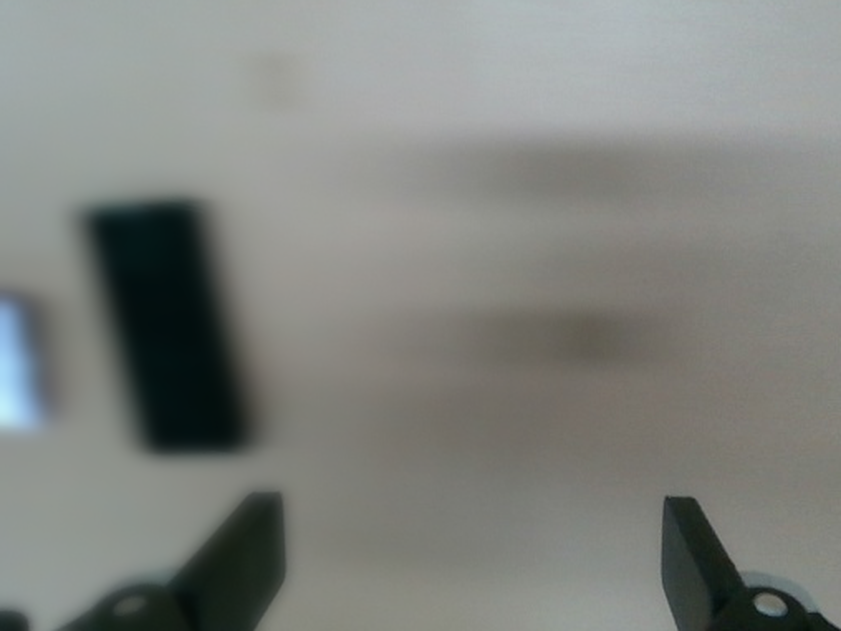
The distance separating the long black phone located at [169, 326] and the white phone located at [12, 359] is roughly 11 centimetres.
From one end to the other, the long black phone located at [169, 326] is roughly 16 centimetres.
